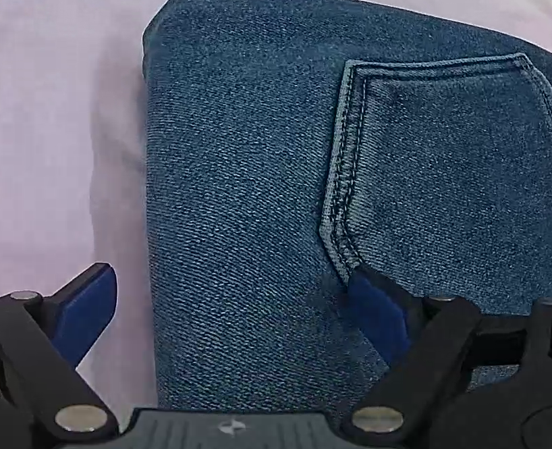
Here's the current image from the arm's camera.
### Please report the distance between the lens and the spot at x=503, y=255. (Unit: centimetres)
18.8 centimetres.

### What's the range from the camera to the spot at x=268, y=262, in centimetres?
15.8 centimetres.

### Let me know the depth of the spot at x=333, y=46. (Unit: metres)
0.193 metres.

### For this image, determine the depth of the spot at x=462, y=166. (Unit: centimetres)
19.3 centimetres.

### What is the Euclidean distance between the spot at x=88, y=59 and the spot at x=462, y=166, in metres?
0.163 metres.

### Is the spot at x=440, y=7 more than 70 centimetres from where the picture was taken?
No.

